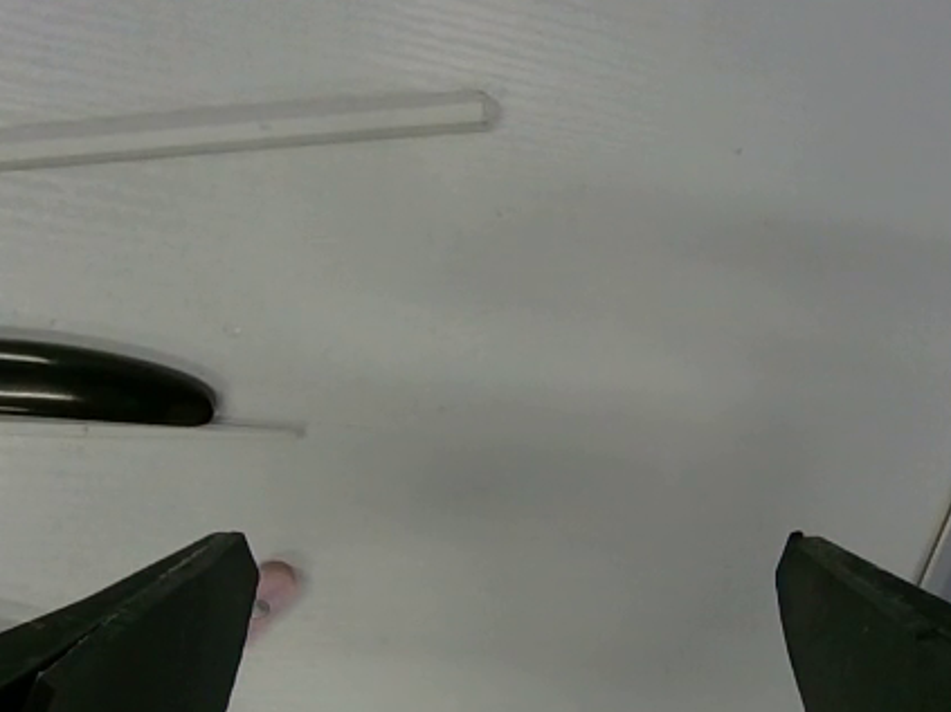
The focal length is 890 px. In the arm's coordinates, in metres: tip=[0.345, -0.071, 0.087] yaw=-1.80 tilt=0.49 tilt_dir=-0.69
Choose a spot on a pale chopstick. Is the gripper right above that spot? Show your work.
Pale chopstick: at (138, 131)
Spot straight below the gripper: (436, 378)
Gap right in the image ≈ -0.061 m
Gap up in the image ≈ 0.063 m
Image right, in the arm's axes = (cos(yaw), sin(yaw)) = (cos(-1.80), sin(-1.80)) = (-0.227, -0.974)
Image up, in the arm's axes = (-sin(yaw), cos(yaw)) = (0.974, -0.227)
Move = gap right * image right + gap up * image up = -0.061 * (-0.227, -0.974) + 0.063 * (0.974, -0.227) = (0.075, 0.045) m
New position = tip + move = (0.345, -0.071) + (0.075, 0.045) = (0.420, -0.026) m
Length of the move = sqrt(0.075^2 + 0.045^2) = 0.087 m
Lined up (within 0.02 m)? 0.087 >= 0.02, so no
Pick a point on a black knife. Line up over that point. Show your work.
Black knife: at (3, 376)
Spot straight below the gripper: (436, 378)
Gap right in the image ≈ -0.098 m
Gap up in the image ≈ 0.012 m
Image right, in the arm's axes = (cos(yaw), sin(yaw)) = (cos(-1.80), sin(-1.80)) = (-0.227, -0.974)
Image up, in the arm's axes = (-sin(yaw), cos(yaw)) = (0.974, -0.227)
Move = gap right * image right + gap up * image up = -0.098 * (-0.227, -0.974) + 0.012 * (0.974, -0.227) = (0.034, 0.093) m
New position = tip + move = (0.345, -0.071) + (0.034, 0.093) = (0.379, 0.022) m
Length of the move = sqrt(0.034^2 + 0.093^2) = 0.099 m
Lined up already (within 0.02 m)? 0.099 >= 0.02, so no
